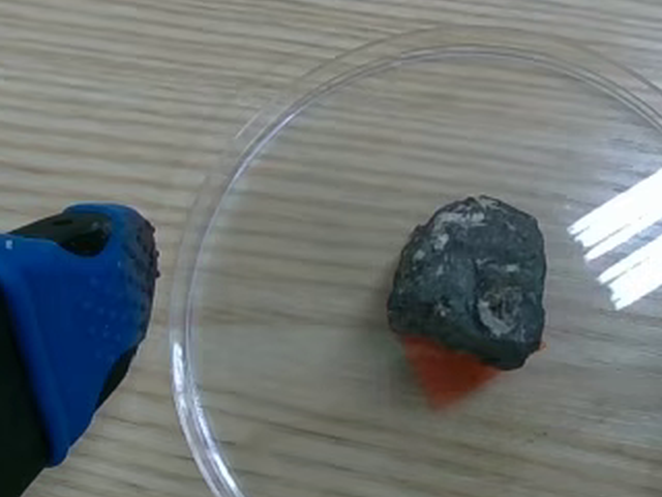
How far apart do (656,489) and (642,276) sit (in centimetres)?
3.4

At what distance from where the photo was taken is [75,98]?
0.488ft

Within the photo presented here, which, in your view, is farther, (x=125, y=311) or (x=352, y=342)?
(x=352, y=342)

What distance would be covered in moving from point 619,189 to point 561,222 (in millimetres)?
12

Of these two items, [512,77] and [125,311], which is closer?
[125,311]

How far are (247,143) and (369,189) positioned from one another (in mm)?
23

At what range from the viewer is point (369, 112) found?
0.464 ft

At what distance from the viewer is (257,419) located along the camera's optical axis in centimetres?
13.2

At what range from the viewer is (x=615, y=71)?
138 mm

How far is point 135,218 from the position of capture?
111mm

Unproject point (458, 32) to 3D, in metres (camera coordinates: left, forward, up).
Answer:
(-0.023, 0.143, 0.038)

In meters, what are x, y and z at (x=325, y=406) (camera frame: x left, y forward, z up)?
(0.001, 0.131, -0.025)

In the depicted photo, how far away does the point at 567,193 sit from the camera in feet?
0.44

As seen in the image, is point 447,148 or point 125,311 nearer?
point 125,311

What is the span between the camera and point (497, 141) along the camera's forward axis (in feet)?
0.45

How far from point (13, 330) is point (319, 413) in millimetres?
55

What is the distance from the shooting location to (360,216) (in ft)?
0.45

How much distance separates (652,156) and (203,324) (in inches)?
3.17

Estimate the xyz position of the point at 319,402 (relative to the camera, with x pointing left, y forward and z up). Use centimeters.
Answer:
(0.2, 13.2, -2.5)

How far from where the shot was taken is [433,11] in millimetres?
144
